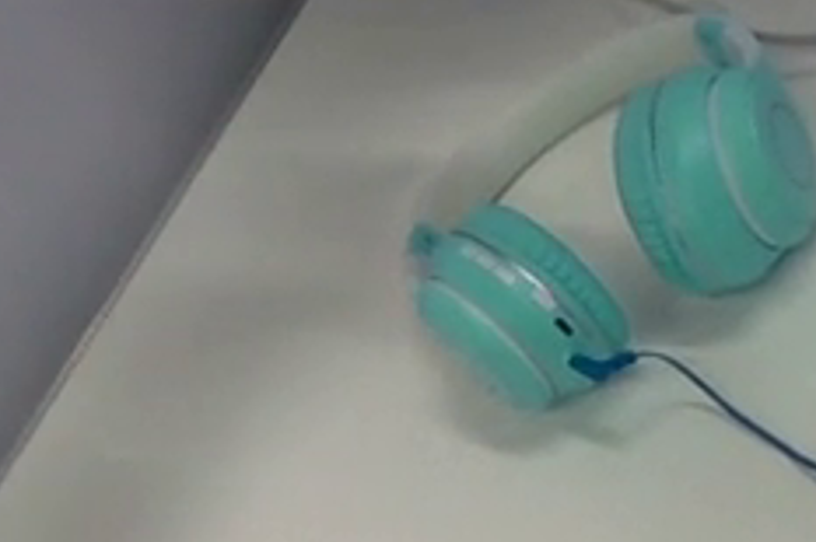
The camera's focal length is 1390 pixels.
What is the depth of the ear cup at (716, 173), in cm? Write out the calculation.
Actual span ≈ 8.0 cm
Edges: (679, 74), (756, 280)
Span in the image = √((756 − 679)² + (280 − 74)²) = 220 px
Distance from the camera = focal length × actual span ÷ span in the image = 1390 × 8.0 ÷ 220 = 50.5 cm
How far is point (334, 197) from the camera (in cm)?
74.7
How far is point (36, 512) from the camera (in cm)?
77.3
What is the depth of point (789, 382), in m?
0.496
